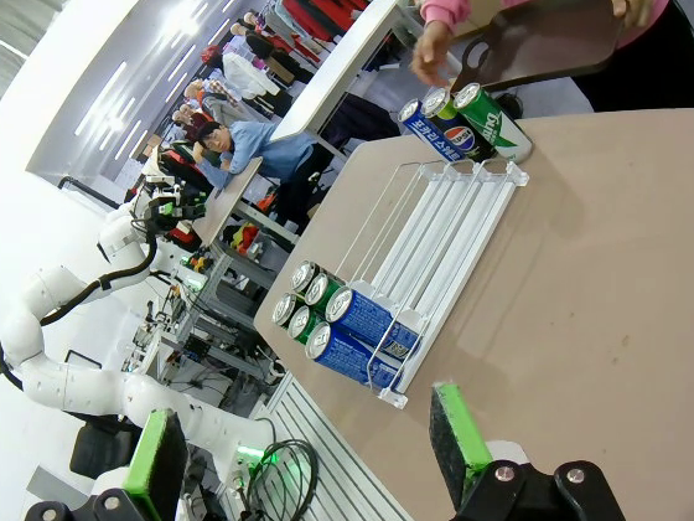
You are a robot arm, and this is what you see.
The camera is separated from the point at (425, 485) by 483 mm.
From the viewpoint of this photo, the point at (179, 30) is 4571 mm away.
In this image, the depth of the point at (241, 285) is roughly 3289 mm.
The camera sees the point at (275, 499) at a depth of 925 mm.
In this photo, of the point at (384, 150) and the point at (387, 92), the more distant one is the point at (387, 92).
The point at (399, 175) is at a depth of 956 mm.
